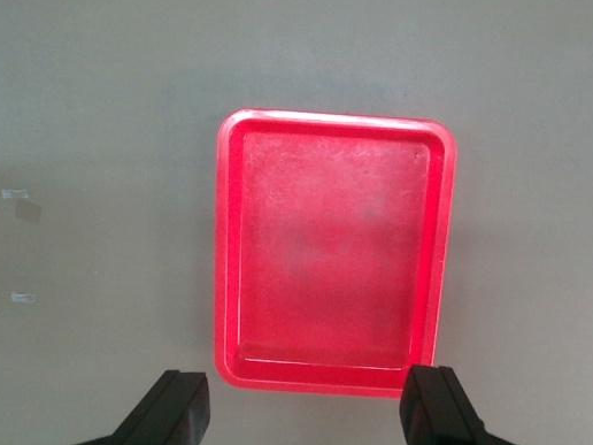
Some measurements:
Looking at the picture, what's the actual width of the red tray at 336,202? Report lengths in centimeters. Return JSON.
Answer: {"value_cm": 26.3}
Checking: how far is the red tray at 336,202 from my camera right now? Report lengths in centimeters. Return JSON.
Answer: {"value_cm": 52.7}
